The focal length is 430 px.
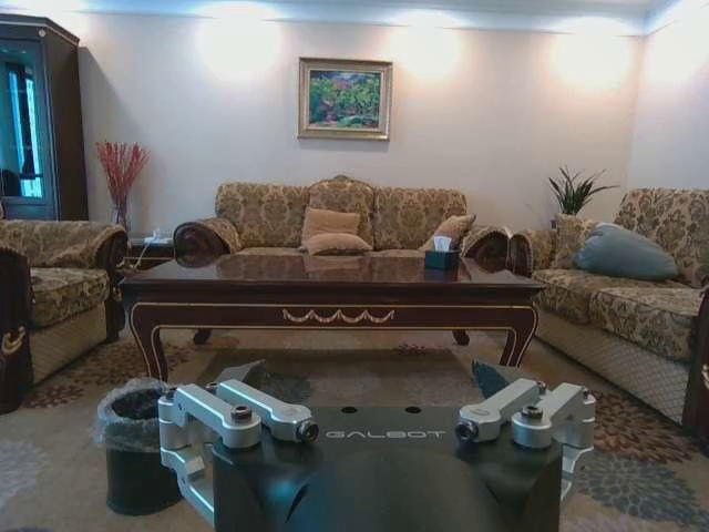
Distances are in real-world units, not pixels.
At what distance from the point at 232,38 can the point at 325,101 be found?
0.923 meters

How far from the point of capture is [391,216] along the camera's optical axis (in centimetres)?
354.7

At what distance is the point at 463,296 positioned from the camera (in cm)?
179.8

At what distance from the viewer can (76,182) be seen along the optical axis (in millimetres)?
3566

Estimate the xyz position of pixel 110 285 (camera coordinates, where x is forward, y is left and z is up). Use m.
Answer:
(2.402, 1.326, -0.092)

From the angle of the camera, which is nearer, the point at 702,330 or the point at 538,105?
the point at 702,330

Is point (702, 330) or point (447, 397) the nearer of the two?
point (702, 330)

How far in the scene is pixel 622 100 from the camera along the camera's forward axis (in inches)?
150.74

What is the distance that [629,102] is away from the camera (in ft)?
12.583

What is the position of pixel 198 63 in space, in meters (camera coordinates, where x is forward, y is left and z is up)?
(3.615, 1.255, 1.720)

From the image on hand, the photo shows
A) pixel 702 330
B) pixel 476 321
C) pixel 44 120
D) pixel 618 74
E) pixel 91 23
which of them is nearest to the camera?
pixel 702 330

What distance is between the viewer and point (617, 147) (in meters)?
3.887

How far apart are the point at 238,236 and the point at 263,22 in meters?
1.808

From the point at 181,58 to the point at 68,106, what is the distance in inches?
38.37

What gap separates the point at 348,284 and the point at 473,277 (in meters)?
0.582

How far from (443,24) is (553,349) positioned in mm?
2824

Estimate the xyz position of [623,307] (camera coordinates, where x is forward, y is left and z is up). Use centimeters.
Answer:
(181.1, -115.5, -16.3)

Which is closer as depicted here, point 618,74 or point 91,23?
point 91,23

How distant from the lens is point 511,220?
3.923 meters

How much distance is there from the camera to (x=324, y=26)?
362.6cm

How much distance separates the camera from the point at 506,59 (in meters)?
3.733

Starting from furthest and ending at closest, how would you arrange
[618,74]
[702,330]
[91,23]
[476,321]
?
[618,74] → [91,23] → [476,321] → [702,330]

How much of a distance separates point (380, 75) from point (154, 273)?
2.729 m
